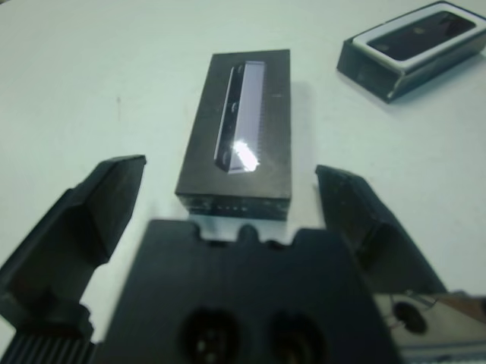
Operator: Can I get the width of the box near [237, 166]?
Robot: 5 centimetres.
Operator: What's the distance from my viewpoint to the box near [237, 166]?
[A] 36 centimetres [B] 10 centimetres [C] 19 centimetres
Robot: B
